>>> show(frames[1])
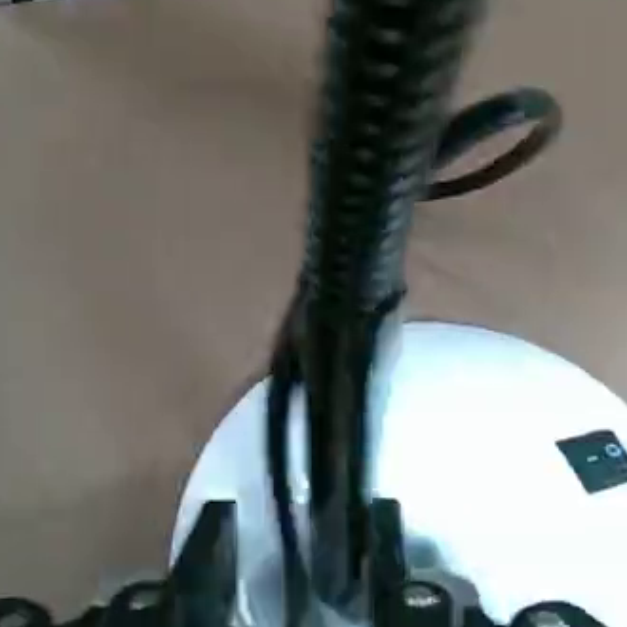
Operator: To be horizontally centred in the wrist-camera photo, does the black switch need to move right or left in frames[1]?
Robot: left
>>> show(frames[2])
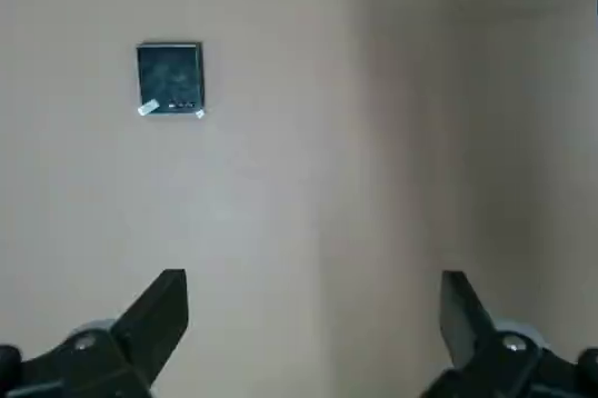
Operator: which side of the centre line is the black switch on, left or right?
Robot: left
